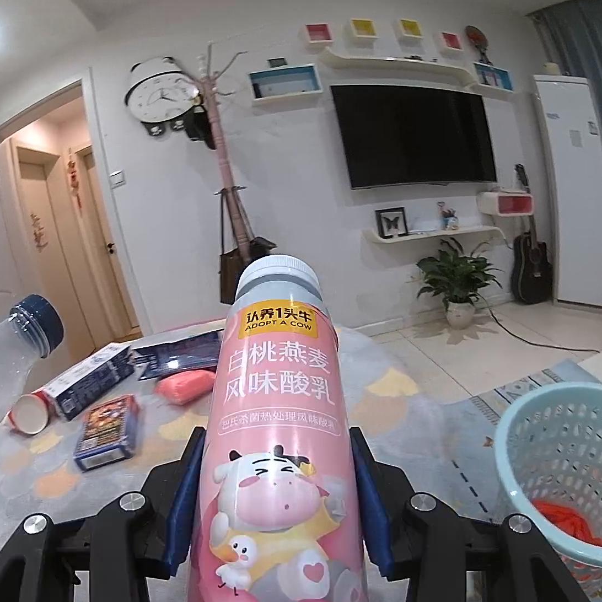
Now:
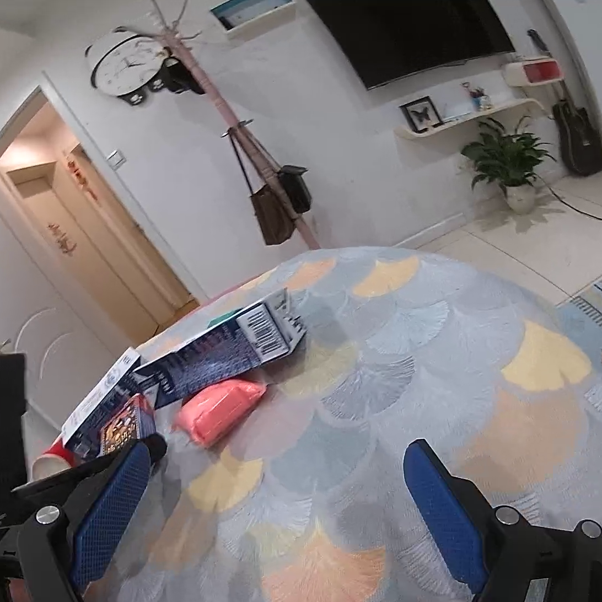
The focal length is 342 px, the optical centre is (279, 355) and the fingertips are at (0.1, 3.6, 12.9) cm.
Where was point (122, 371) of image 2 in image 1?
[110, 355]
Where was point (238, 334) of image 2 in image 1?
[216, 342]
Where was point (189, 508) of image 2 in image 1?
[159, 439]
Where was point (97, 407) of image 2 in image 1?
[89, 374]
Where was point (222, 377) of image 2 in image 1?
[196, 367]
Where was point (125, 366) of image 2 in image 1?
[113, 352]
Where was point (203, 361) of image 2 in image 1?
[186, 354]
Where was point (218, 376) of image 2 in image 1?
[193, 366]
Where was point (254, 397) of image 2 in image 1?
[216, 383]
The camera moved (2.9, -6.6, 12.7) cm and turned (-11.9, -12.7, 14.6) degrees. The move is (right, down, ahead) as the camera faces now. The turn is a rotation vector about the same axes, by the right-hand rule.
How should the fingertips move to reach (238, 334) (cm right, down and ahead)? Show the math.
In image 1: (216, 342)
Lens distortion: small
Corrected for the turn = (216, 342) rotated by (11.9, 12.7, -14.6) degrees = (281, 278)
Disparity in y = 278 − 334 = -56 px
Pixels from centre = 278 − 355 = -77 px
Depth = (focal length × move down − pixels from centre × move ahead) ÷ disparity = (342 × (-6.6) − (-77) × 12.7) ÷ (-56) = (-2257.2 − (-977.9)) ÷ (-56) = -1279.3 ÷ (-56) = 22.8 cm
Right of the camera = (x − centre x) × depth ÷ focal length = (238 − 279) × 22.8 ÷ 342 = -2.7 cm
Down from the camera = (y − centre y) × depth ÷ focal length = (334 − 355) × 22.8 ÷ 342 = -1.4 cm
From the fingertips = (right, down, depth) − fingertips = (-2.7, -1.4, 22.8) − (0.1, 3.6, 12.9) = (-2.8, -5.0, 9.9) cm
Would closing now pinch that exact spot? no
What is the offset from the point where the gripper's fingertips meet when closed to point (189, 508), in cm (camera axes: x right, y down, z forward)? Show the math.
In image 1: (159, 439)
Lens distortion: large, but it has little effect on this depth
Corrected for the turn = (159, 439) rotated by (11.9, 12.7, -14.6) degrees = (255, 381)
Disparity in y = 381 − 508 = -127 px
Pixels from centre = 381 − 355 = 26 px
Depth = (focal length × move down − pixels from centre × move ahead) ÷ disparity = (342 × (-6.6) − 26 × 12.7) ÷ (-127) = (-2257.2 − 330.2) ÷ (-127) = -2587.4 ÷ (-127) = 20.4 cm
Right of the camera ≈ -6.0 cm
Down from the camera ≈ 10.1 cm
From the fingertips = (right, down, depth) − fingertips = (-6.0, 10.1, 20.4) − (0.1, 3.6, 12.9) = (-6.1, 6.5, 7.5) cm
Would closing now pinch that exact spot? no
